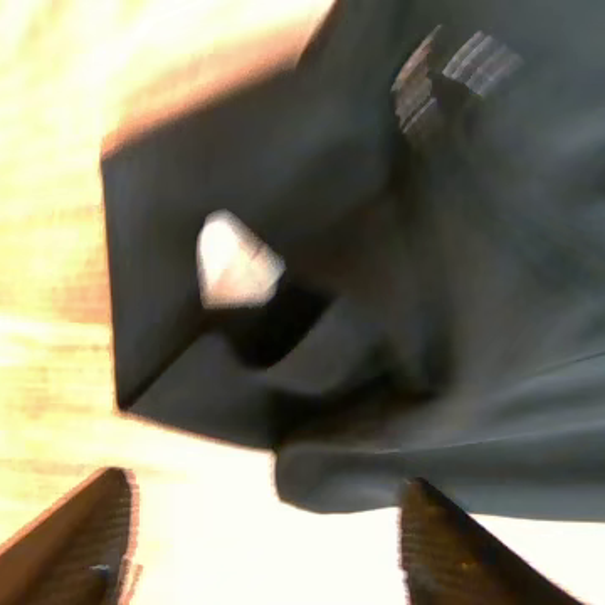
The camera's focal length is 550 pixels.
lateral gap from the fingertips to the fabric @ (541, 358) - Right 4.0in
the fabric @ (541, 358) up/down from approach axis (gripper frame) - Down 1.4in
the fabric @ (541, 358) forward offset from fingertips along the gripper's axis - 4.0in
